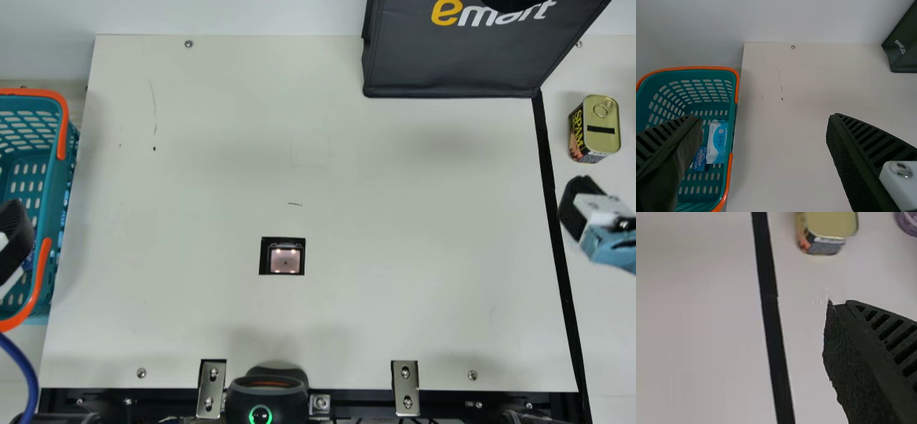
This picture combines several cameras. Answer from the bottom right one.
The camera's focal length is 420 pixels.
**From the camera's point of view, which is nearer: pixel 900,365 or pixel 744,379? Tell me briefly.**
Pixel 900,365 is nearer the lens.

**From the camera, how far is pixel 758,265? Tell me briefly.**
About 460 millimeters.

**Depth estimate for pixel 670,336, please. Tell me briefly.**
Roughly 419 millimeters.

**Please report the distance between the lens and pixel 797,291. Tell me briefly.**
I'd say 459 millimeters.

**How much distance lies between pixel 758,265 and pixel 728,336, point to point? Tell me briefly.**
I get 88 millimeters.

